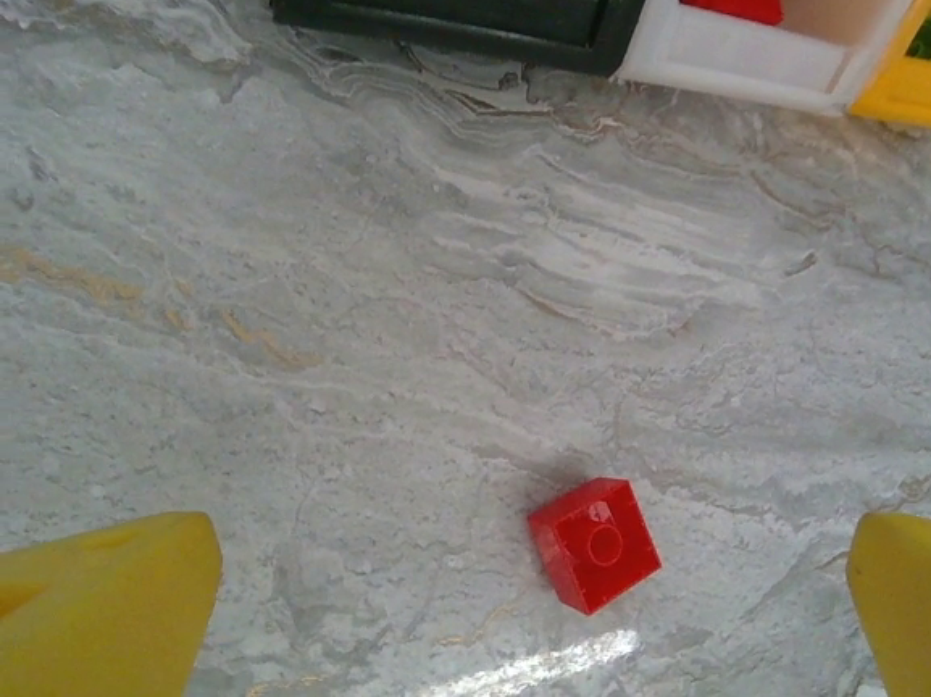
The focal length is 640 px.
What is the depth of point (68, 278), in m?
0.176
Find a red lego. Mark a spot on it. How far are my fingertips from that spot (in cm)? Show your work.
Where the fingertips would meet: pixel (533, 548), depth ≈ 9.3 cm
Red lego: pixel (597, 550), depth ≈ 20.5 cm
Ahead = object depth - fingertip depth = 20.5 - 9.3 = 11.2 cm
Right of the fingertips ≈ 2.3 cm
Down from the fingertips ≈ 4.3 cm
Distance = √(ahead² + right² + down²) = √(11.2² + 2.3² + 4.3²) = 12.2 cm
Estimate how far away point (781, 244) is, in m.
0.294
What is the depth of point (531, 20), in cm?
21.0
